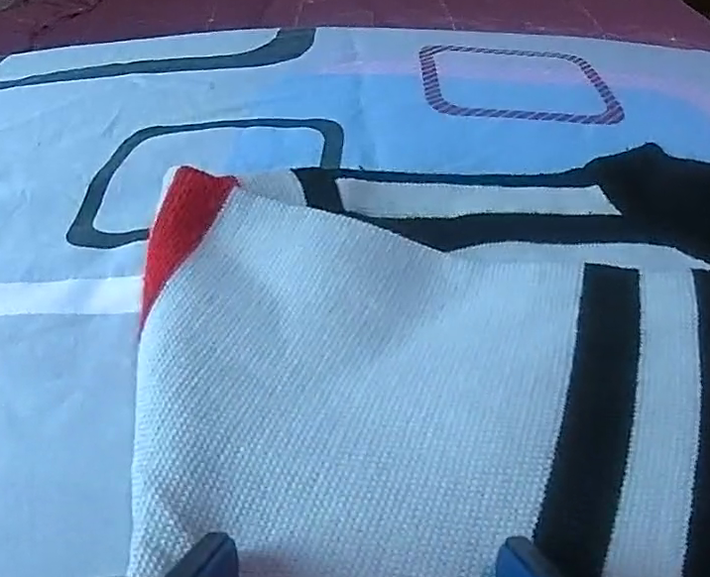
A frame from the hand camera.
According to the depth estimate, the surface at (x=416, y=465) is 15.7 centimeters from the camera.
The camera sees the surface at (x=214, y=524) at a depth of 14.6 centimeters.
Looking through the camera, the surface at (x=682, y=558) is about 13.4 centimeters away.
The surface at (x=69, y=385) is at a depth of 19.9 centimeters.
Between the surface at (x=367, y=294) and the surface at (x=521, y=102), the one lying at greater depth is the surface at (x=521, y=102).
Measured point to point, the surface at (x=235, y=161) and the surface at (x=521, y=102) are 15.0 centimeters apart.
